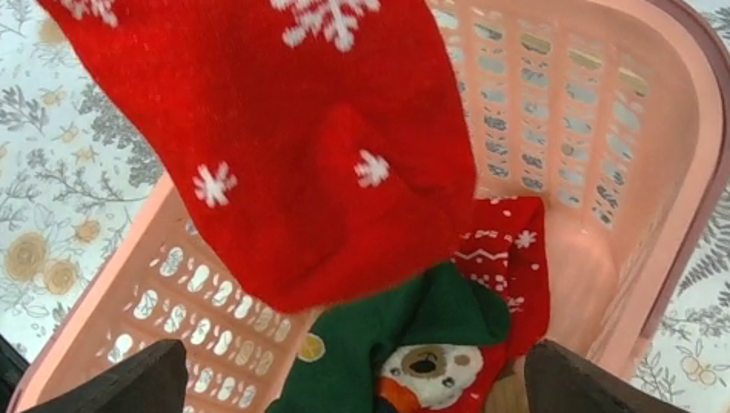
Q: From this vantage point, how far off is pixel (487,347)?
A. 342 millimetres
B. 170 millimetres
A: A.
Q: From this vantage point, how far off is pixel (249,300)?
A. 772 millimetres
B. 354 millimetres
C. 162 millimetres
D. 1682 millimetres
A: B.
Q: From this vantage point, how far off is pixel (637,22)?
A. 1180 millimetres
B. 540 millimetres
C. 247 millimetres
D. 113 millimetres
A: C.
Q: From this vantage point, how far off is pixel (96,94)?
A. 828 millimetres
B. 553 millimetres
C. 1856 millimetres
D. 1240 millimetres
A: B.
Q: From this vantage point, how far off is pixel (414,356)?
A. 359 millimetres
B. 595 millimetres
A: A.
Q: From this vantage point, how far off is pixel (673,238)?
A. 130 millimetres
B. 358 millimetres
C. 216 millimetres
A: C.
